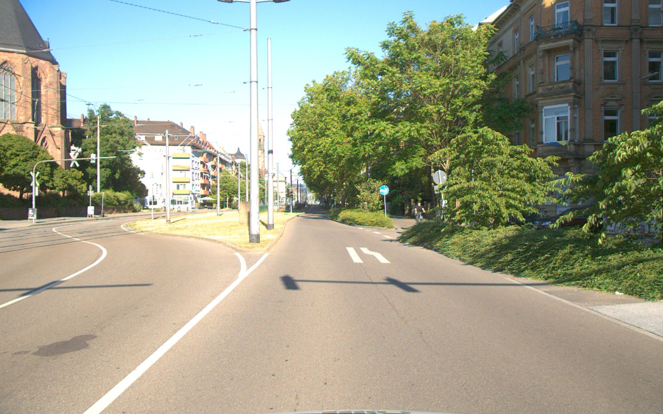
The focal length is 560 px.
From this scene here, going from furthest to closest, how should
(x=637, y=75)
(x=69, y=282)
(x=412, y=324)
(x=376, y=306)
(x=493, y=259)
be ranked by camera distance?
1. (x=637, y=75)
2. (x=493, y=259)
3. (x=69, y=282)
4. (x=376, y=306)
5. (x=412, y=324)

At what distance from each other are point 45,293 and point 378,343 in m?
7.07

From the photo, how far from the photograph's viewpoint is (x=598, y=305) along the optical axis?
8897mm

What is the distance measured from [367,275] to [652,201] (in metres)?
5.79

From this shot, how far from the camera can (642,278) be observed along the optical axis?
380 inches

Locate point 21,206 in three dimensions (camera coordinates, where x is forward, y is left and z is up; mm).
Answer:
(56270, 31865, -308)

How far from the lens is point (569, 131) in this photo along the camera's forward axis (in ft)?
119

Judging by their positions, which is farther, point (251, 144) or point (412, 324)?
point (251, 144)

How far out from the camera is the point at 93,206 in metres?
75.0

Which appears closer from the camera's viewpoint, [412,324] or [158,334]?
[158,334]

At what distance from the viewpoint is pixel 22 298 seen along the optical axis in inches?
388

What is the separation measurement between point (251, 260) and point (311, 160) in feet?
187

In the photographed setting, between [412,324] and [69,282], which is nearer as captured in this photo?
[412,324]

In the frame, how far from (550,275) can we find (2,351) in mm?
9870

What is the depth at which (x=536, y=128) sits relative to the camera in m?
40.3

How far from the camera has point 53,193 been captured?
64.2 metres

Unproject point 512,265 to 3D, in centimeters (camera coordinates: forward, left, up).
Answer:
(1295, -408, -138)

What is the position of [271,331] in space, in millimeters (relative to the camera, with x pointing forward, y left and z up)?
(6878, 810, -1502)

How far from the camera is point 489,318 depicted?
7970mm

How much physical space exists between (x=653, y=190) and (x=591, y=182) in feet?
4.04

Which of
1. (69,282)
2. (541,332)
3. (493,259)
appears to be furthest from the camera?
(493,259)

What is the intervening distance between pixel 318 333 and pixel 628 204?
6.76 m

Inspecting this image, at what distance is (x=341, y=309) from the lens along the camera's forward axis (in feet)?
28.0
